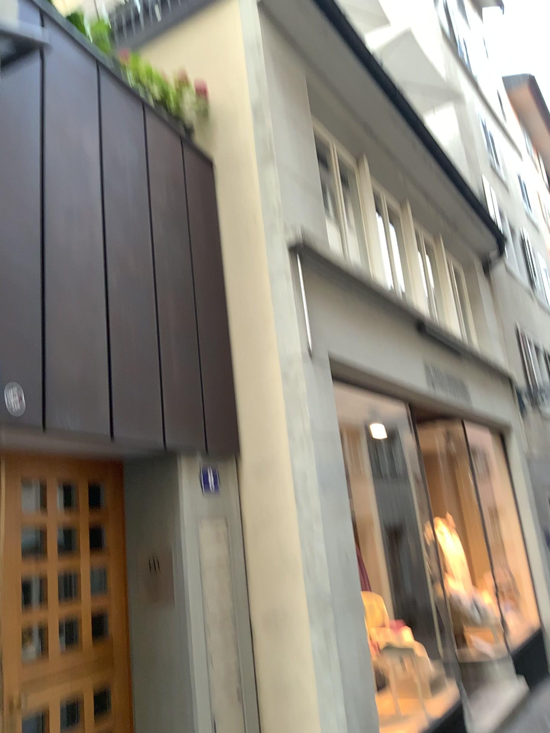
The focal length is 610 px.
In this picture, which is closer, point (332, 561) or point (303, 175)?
point (332, 561)

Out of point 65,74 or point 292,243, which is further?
point 292,243

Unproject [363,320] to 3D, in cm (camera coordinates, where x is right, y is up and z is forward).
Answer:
(70, 35, 491)

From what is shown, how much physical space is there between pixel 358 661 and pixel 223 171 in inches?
138

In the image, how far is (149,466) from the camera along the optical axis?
3615mm

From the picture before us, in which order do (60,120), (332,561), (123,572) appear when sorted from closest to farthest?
(60,120) < (123,572) < (332,561)

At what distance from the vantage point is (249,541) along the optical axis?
4012 millimetres

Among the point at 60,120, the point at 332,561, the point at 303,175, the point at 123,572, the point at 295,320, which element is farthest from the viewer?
the point at 303,175

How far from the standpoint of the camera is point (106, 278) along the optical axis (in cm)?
321

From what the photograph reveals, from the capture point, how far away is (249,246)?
442 cm

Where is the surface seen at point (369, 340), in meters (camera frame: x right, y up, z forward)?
(0.75, 0.19, 4.91)

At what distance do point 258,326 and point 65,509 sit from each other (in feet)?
5.75

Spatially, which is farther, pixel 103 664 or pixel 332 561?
pixel 332 561

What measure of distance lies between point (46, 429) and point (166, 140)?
2315mm

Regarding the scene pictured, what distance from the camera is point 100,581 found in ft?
11.2

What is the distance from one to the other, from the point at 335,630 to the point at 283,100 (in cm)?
394

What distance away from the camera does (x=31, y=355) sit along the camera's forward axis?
2631mm

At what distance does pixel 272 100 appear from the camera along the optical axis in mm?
4828

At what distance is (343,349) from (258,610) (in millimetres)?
1914

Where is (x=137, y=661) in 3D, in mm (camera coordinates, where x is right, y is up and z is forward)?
(-761, -1632, 3373)

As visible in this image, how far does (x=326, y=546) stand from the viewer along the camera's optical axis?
3.79m

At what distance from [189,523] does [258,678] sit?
1.09 m

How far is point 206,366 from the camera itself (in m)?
3.96
